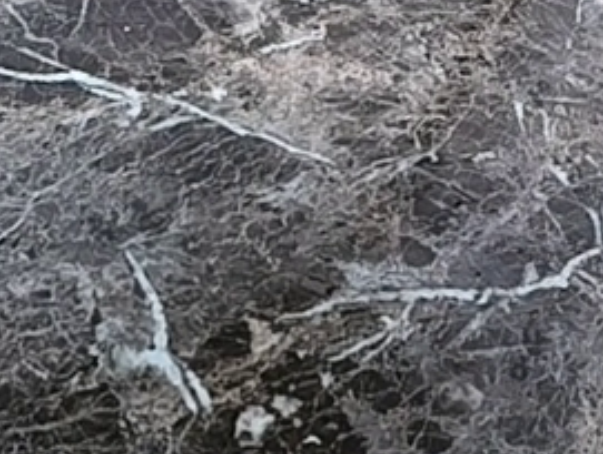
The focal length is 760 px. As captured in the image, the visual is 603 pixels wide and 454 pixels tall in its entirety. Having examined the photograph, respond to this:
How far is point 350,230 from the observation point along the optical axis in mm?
329

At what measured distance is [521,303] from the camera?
1.101 feet

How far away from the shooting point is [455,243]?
343mm

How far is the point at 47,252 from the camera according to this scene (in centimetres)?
28.2

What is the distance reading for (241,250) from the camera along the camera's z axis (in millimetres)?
308

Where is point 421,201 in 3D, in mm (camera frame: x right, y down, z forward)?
(56, -12, 351)

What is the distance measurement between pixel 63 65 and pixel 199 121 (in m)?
0.070

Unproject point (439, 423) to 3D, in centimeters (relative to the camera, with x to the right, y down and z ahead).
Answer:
(5.5, 7.5, 28.8)

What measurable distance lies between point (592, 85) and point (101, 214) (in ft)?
1.039

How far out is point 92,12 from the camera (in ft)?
1.201

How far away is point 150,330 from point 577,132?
0.900ft

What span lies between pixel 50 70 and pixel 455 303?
210 mm

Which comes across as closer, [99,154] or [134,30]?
[99,154]

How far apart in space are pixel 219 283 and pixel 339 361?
2.19 inches

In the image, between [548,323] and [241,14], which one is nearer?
[548,323]

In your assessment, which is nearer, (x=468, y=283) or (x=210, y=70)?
(x=468, y=283)

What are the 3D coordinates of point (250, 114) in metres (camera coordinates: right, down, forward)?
(-0.023, -0.052, 0.352)

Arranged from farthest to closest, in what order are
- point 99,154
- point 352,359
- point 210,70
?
point 210,70 → point 99,154 → point 352,359

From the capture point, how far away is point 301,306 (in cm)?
30.1

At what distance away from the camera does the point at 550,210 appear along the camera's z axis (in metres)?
0.375

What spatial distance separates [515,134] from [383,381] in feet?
0.574

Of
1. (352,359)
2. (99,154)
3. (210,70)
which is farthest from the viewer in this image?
(210,70)

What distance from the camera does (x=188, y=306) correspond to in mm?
287
